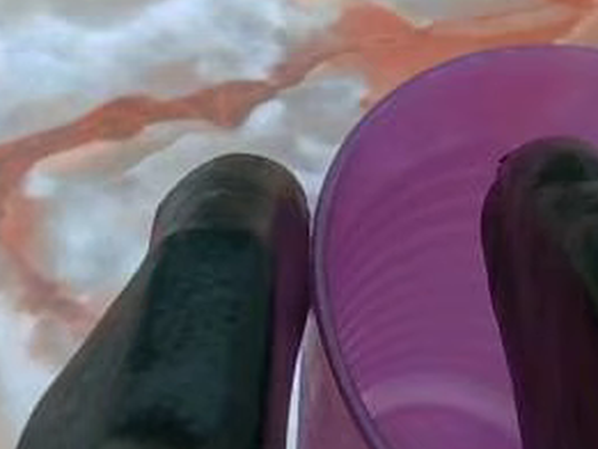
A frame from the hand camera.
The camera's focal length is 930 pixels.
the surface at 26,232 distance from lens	21 centimetres
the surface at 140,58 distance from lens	25 centimetres
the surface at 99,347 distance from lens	7 centimetres
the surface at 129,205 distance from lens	22 centimetres
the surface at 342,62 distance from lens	26 centimetres
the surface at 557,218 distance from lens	8 centimetres
